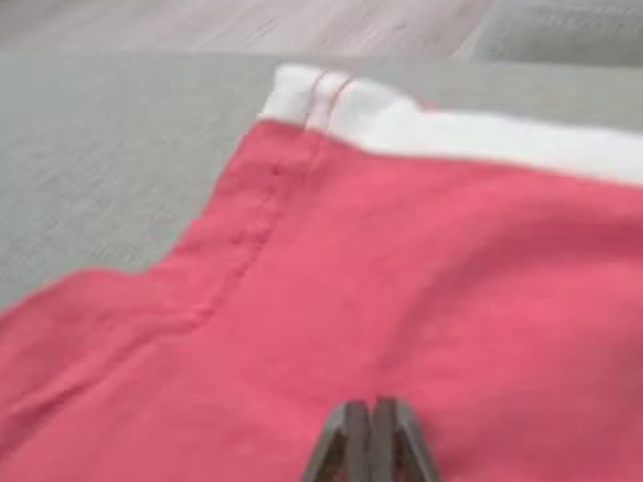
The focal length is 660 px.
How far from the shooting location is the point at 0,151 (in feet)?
0.99

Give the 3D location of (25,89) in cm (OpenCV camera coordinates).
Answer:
(-15.3, -7.7, 37.1)

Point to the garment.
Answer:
[575, 304]

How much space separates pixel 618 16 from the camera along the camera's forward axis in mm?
408

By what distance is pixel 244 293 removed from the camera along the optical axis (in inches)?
5.12

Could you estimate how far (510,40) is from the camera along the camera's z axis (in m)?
0.45

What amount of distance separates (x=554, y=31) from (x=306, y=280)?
1.194 ft

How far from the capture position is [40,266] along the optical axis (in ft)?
0.70

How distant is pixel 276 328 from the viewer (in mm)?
121

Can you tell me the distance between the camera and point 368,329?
11.6 cm

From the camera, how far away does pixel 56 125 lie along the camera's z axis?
314mm

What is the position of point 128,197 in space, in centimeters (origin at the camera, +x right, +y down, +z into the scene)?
(-6.7, -1.4, 23.9)
